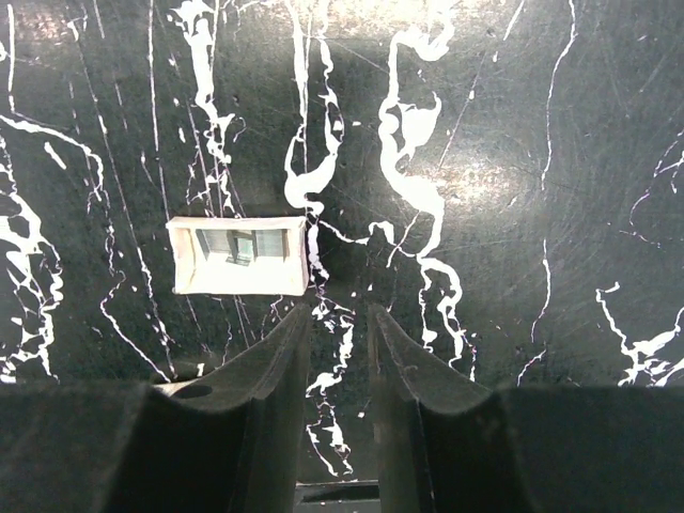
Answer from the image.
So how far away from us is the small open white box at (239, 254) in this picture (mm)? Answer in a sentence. The camera's distance to the small open white box at (239, 254) comes out to 176 mm.
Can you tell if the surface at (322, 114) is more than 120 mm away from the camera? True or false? True
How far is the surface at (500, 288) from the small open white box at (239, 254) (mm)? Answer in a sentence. The distance separating the surface at (500, 288) and the small open white box at (239, 254) is roughly 117 mm.
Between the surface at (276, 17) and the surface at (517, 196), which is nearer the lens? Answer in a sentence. In the comparison between the surface at (517, 196) and the surface at (276, 17), the closer to the camera is the surface at (276, 17).
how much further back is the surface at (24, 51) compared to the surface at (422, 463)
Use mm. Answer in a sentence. The depth gap between the surface at (422, 463) and the farther surface at (24, 51) is 93 mm.
